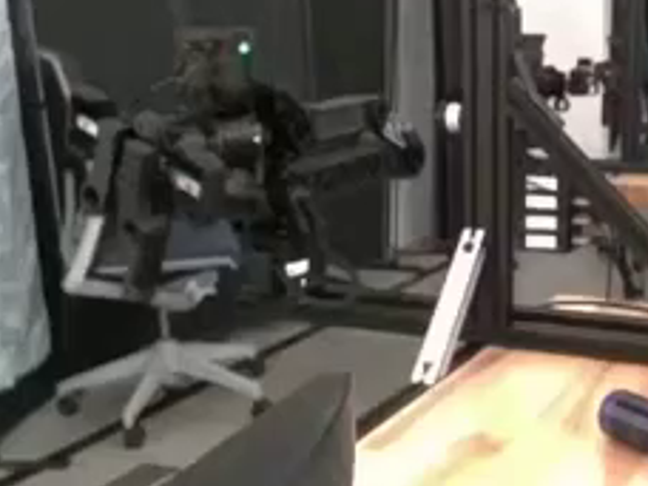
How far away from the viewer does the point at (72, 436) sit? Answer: 292 centimeters
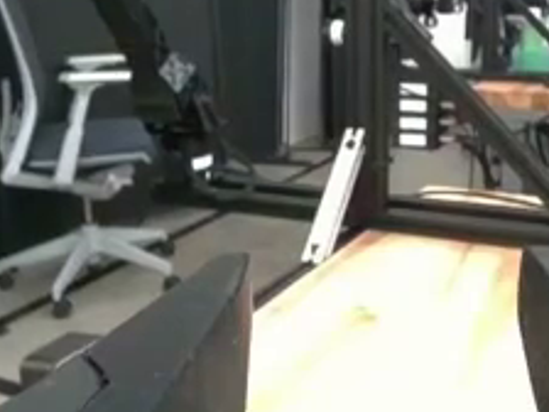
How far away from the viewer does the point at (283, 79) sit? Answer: 370 centimeters
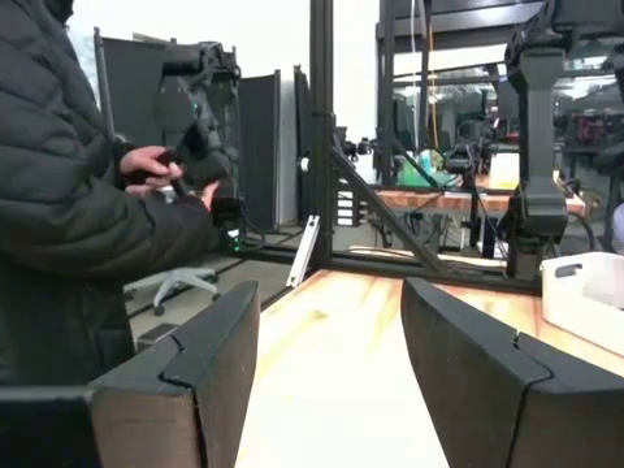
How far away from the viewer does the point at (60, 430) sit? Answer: 3 centimeters
